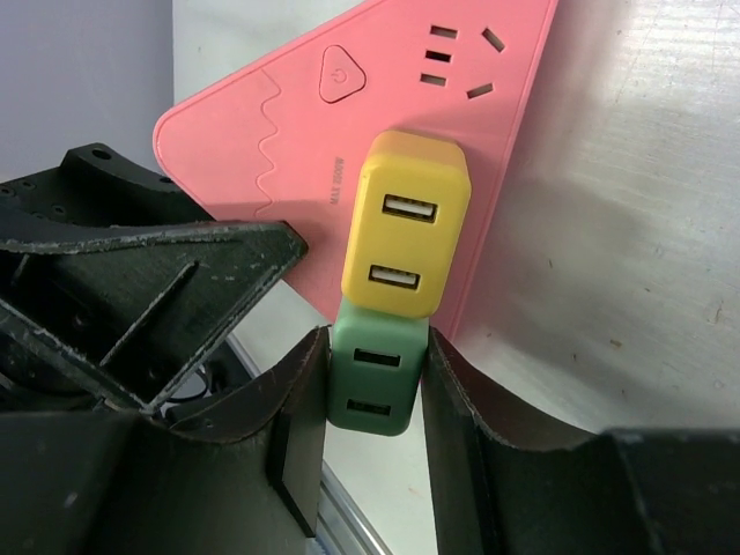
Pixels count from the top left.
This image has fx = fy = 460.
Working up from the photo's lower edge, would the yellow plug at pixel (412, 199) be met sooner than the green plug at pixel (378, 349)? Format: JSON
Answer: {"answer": "no"}
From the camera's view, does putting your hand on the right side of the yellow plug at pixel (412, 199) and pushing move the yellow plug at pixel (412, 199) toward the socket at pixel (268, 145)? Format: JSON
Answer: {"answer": "yes"}
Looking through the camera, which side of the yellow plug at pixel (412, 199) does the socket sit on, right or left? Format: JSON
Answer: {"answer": "left"}
